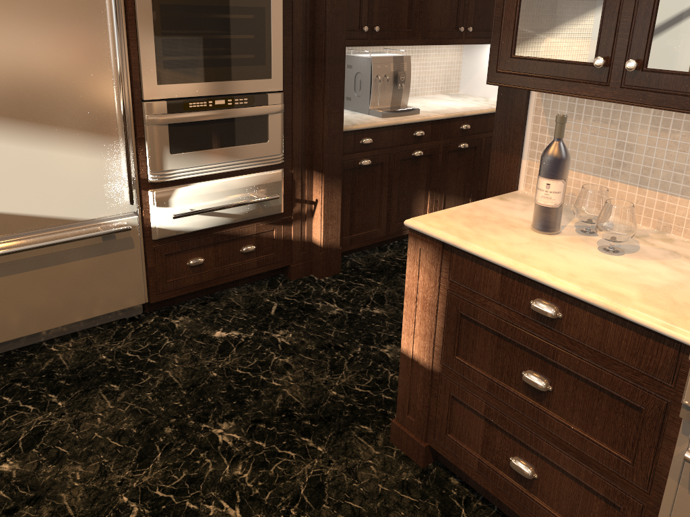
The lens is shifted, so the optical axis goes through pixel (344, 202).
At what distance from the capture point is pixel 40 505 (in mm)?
1940

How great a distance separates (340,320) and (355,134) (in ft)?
3.70

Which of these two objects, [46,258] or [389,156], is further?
[389,156]

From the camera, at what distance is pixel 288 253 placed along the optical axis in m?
3.53

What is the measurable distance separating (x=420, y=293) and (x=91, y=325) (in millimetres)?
1835

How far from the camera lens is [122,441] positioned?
2.23 meters

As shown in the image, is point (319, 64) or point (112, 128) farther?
point (319, 64)

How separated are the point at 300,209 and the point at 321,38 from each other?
38.5 inches

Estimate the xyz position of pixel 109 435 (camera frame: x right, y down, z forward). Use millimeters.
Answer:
(-896, 887, 2263)

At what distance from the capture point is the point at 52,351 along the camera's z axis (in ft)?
9.15

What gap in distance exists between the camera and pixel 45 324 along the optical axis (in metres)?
2.75

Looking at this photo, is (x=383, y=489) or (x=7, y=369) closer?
(x=383, y=489)

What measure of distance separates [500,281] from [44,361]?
2122 mm

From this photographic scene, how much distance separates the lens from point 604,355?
1.52 m

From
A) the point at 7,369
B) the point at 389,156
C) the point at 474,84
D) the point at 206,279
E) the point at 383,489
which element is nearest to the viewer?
the point at 383,489

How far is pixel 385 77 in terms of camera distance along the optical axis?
3.86 metres

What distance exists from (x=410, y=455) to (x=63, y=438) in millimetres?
1304

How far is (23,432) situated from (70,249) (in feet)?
2.65

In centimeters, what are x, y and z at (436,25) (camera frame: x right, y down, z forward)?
(64, -124, 416)

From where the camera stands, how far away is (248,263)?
337cm

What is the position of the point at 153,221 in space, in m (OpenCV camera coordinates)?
(-0.95, 0.10, 2.94)

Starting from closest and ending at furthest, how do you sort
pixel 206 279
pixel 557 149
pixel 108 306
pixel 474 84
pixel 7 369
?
pixel 557 149, pixel 7 369, pixel 108 306, pixel 206 279, pixel 474 84

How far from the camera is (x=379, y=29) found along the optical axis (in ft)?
12.5
